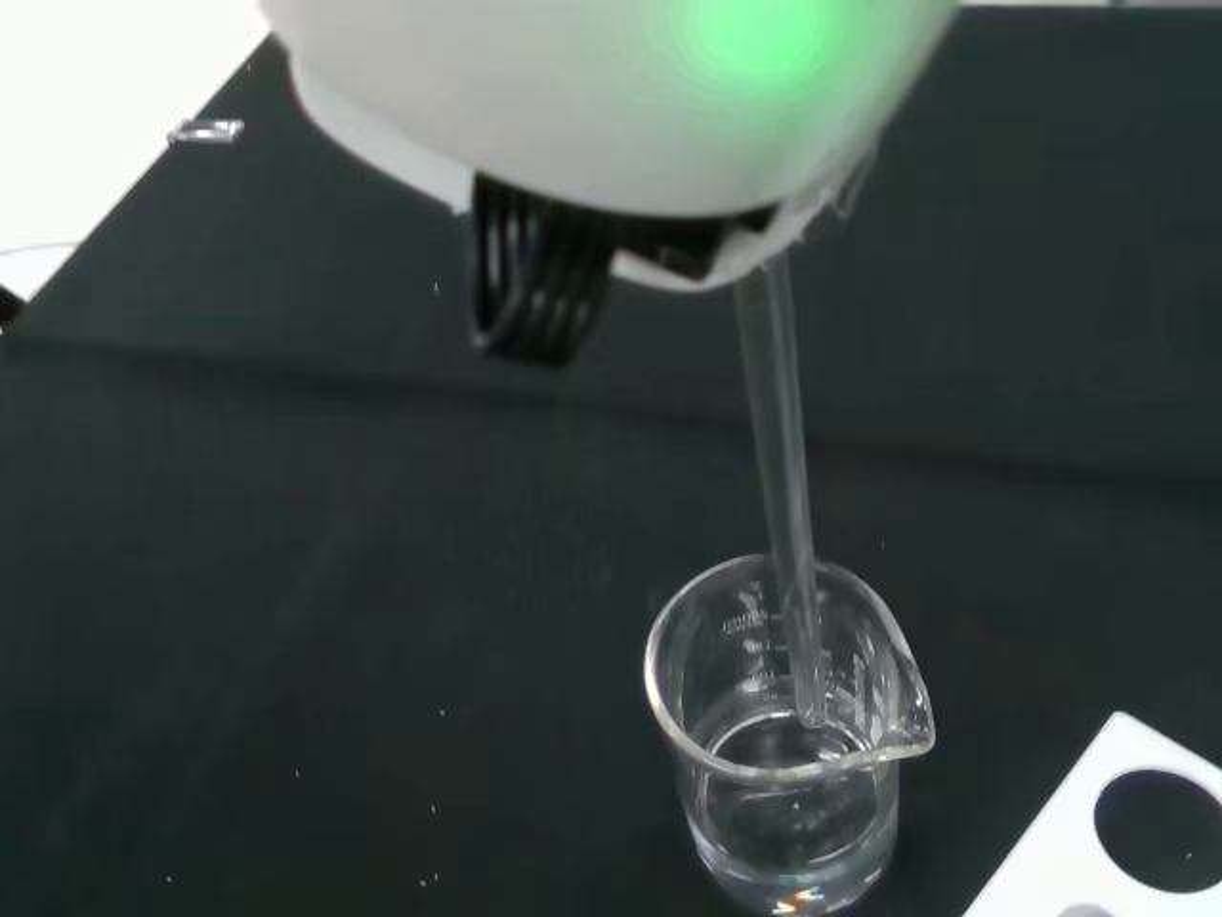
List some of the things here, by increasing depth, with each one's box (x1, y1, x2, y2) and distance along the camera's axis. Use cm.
white rack with holes: [964, 713, 1222, 917]; 26.4 cm
clear glass beaker: [645, 556, 934, 915]; 29.8 cm

